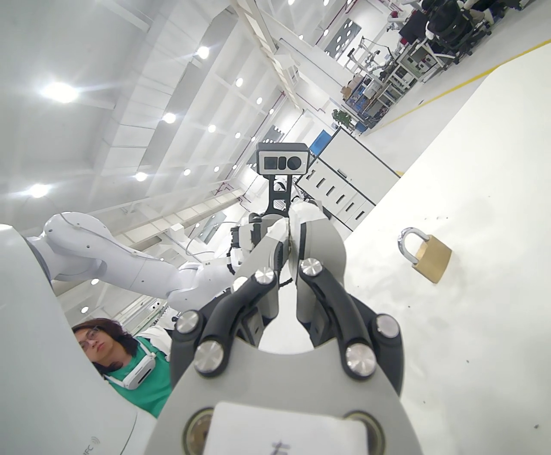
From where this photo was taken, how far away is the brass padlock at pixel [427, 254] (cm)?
22.5cm
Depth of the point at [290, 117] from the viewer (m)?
6.082m
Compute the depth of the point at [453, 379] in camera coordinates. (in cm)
14.2cm
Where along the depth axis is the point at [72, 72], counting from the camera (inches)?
85.1in
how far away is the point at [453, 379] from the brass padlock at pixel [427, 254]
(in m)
0.122m
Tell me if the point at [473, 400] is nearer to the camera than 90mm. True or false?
False
